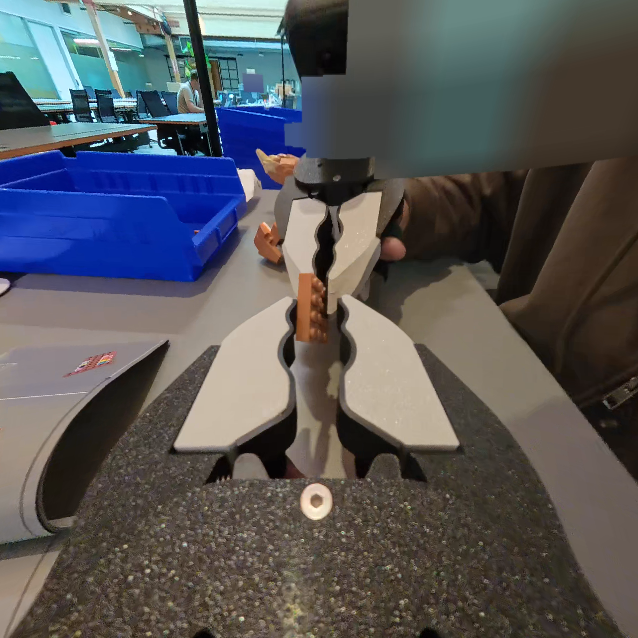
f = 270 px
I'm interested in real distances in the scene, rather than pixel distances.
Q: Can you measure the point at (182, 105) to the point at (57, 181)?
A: 4817 mm
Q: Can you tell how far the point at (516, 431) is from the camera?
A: 189 mm
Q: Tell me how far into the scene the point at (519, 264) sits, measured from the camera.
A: 302 mm
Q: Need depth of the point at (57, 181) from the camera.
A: 415 mm
